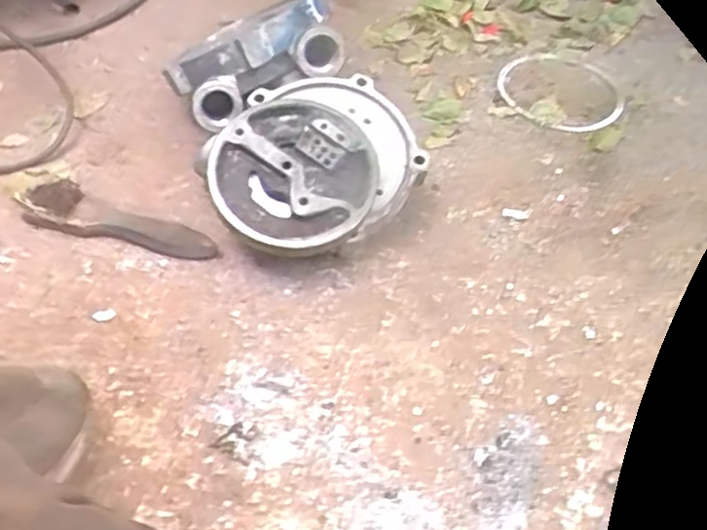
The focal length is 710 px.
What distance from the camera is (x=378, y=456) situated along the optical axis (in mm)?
554

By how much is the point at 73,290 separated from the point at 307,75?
0.30 meters

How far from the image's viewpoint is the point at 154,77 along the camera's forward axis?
83.4 cm

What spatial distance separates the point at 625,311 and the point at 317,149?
1.037ft

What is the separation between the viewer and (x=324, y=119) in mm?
650

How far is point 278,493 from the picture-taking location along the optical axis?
20.72 inches

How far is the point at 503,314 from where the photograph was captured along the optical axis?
2.114 feet

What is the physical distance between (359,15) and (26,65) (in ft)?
1.38

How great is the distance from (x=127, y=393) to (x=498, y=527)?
30.6 centimetres

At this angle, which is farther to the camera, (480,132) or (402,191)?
(480,132)

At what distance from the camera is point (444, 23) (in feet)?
3.02

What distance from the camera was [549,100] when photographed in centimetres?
82.8

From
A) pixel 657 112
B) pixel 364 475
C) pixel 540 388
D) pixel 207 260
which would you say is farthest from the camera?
pixel 657 112

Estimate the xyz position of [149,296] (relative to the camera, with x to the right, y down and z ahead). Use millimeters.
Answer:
(-182, 28, 635)

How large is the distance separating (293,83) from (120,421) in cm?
35.2

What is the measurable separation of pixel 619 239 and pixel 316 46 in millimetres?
354

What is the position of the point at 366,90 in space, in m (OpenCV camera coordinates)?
(0.013, -0.169, 0.692)

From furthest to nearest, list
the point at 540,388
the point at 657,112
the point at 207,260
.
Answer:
the point at 657,112 > the point at 207,260 > the point at 540,388

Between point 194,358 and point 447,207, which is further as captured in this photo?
point 447,207

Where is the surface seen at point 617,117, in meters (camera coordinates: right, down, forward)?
(0.303, -0.169, 0.820)

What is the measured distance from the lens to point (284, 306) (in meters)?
0.64

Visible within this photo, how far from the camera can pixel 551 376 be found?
60.6 centimetres

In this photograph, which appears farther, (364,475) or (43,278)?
(43,278)
